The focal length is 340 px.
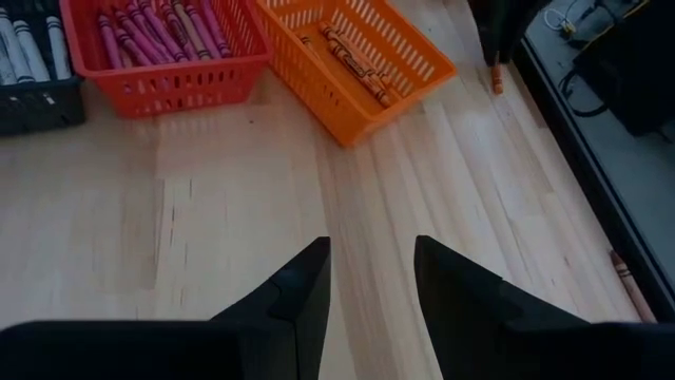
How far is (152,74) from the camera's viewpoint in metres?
0.199

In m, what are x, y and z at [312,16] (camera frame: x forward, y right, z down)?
(0.328, -0.029, -0.169)

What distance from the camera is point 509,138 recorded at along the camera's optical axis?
1.139 feet

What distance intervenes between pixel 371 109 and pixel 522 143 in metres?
0.169

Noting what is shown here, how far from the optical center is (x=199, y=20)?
10.97 inches

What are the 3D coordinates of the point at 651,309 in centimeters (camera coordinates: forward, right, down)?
(28.9, 26.6, 10.2)

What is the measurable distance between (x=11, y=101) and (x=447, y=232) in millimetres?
289

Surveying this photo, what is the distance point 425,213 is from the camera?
27.4 cm

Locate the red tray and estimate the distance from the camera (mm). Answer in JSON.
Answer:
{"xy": [158, 53], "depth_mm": 251}

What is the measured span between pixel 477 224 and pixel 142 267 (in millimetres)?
247

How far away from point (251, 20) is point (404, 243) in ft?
0.644

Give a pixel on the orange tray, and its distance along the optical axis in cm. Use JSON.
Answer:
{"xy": [363, 63], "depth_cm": 32.1}

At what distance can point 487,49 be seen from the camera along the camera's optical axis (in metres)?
0.370

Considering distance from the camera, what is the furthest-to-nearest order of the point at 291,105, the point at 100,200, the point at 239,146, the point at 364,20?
the point at 364,20 → the point at 291,105 → the point at 239,146 → the point at 100,200

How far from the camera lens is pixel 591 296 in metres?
0.286

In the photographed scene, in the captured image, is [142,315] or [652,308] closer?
[142,315]

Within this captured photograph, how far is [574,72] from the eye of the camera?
203.2 centimetres

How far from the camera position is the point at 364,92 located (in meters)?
0.312
